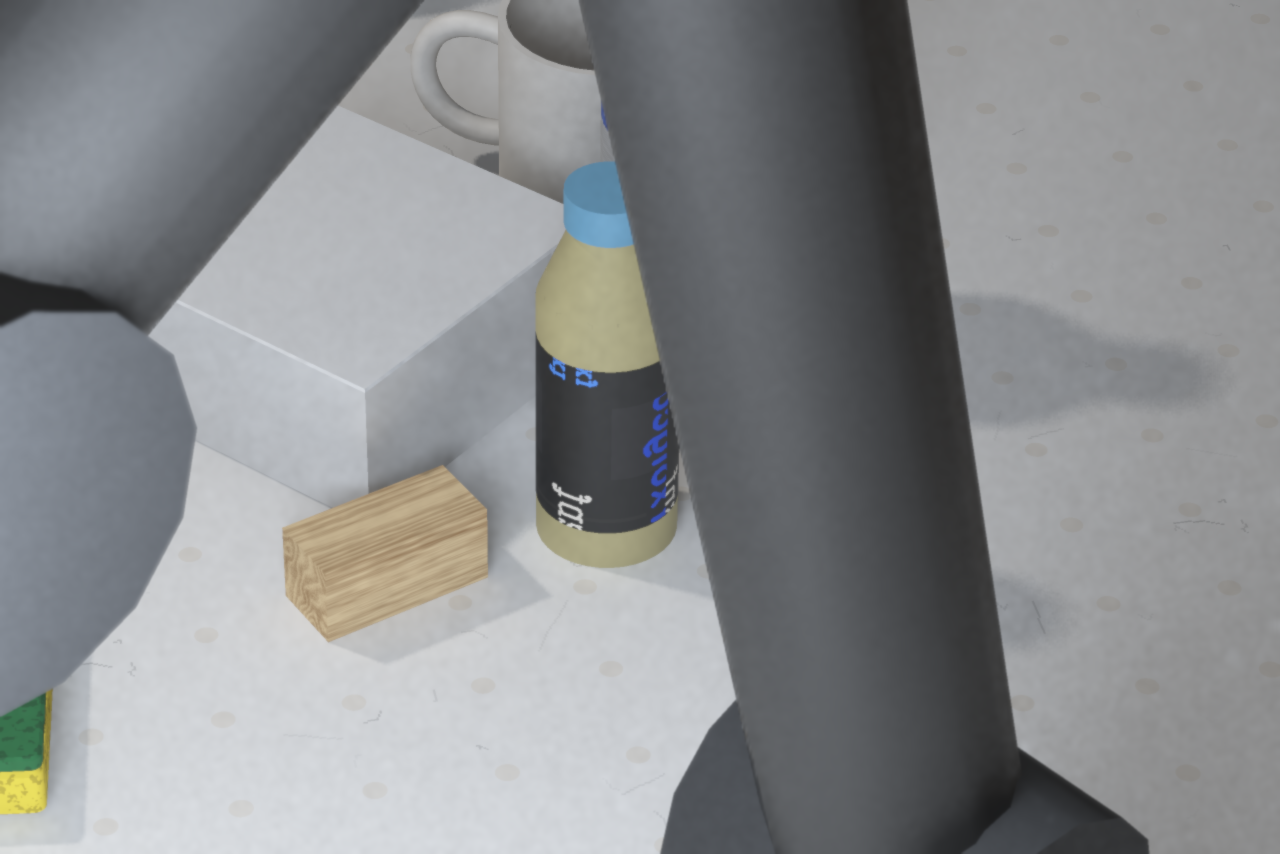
what length is the block at (385, 553)
(Unit: meters) Digits only.
0.07

Teleop here, how wide is the block at (385, 553) so I can set the jaws, in meters? Digits only.
0.04

Report the depth value at the bottle at (600, 391). (Unit: meters) Digits only.
1.34

